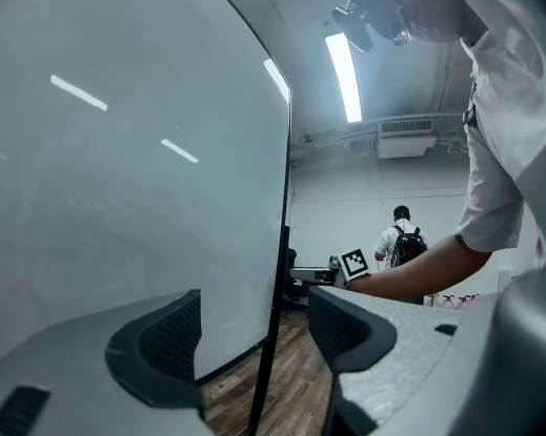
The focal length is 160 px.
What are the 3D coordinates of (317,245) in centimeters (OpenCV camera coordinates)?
(88.4, 54.5, 313.6)

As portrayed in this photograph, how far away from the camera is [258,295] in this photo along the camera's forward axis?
1.129ft

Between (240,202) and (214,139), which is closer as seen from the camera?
(214,139)

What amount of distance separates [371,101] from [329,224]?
2319mm

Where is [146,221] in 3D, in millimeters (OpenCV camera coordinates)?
(-140, 4, 145)

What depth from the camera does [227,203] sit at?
0.260 metres

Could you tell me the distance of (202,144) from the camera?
0.688ft

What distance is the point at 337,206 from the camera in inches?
122.31

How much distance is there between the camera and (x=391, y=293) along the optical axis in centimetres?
26.1

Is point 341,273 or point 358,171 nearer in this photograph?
point 341,273

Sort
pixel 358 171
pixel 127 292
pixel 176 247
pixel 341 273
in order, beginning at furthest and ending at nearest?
pixel 358 171
pixel 341 273
pixel 176 247
pixel 127 292

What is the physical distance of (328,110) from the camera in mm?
2320

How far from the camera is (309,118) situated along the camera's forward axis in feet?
8.281

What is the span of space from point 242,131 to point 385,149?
3099mm

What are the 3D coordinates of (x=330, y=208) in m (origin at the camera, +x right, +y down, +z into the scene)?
(1.171, -0.187, 3.160)

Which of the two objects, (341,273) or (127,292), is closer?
(127,292)

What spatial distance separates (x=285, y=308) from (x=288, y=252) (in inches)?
42.19

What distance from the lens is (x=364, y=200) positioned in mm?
2866

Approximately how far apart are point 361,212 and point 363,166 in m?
0.955

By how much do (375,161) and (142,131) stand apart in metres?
3.656

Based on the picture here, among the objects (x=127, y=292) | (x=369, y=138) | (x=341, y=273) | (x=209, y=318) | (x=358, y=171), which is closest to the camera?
(x=127, y=292)

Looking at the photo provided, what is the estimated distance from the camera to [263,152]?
0.360 meters

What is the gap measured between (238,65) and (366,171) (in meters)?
3.340
